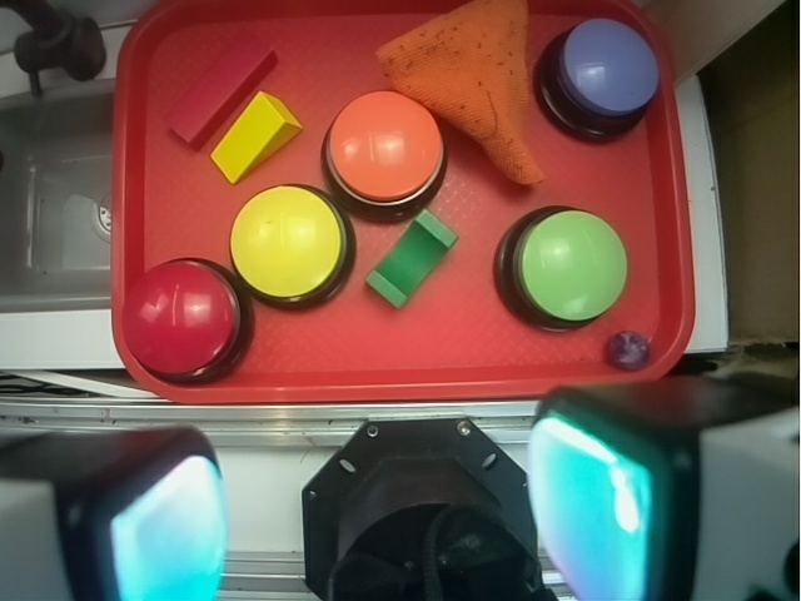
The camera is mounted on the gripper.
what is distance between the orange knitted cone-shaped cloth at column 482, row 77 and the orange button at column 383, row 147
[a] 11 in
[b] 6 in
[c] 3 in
[c] 3 in
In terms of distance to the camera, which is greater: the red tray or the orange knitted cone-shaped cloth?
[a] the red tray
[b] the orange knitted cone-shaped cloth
[a] the red tray
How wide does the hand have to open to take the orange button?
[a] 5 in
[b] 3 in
[b] 3 in
